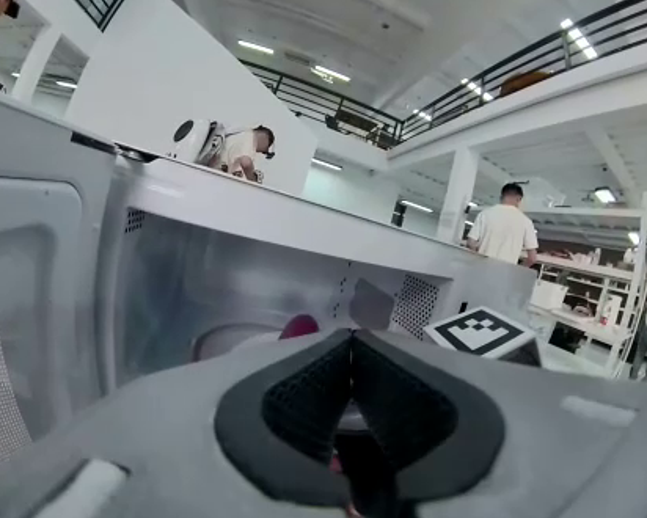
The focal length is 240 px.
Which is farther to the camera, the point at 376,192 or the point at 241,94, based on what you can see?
the point at 376,192

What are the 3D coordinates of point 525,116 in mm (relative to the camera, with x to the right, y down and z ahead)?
(1990, -1363, 1568)

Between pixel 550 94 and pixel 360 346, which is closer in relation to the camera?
pixel 360 346

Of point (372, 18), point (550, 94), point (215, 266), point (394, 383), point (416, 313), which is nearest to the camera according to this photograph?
point (394, 383)

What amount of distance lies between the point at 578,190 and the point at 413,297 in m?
4.503

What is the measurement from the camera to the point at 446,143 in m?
2.824

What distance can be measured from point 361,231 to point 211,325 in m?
0.296

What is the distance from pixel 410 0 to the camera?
8.418ft

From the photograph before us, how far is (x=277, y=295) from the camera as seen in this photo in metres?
0.461

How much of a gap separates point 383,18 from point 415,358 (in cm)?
577.9

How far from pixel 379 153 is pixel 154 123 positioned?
4086mm

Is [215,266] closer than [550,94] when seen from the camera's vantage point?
Yes

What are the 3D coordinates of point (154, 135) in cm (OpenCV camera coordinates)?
(-198.5, -131.3, 224.0)

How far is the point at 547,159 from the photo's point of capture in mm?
2172

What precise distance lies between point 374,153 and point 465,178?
102.30 inches

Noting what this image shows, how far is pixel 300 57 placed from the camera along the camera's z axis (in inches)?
184.77

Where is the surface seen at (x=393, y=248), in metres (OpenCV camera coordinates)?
(0.056, -0.007, 0.185)

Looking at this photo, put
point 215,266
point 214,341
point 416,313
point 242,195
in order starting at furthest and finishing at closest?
point 215,266 → point 214,341 → point 416,313 → point 242,195

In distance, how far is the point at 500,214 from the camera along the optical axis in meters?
1.491

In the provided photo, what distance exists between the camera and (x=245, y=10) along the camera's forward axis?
3596 mm

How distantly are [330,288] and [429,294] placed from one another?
0.246m

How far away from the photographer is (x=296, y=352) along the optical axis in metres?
0.094

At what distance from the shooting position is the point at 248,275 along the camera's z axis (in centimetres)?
43.5
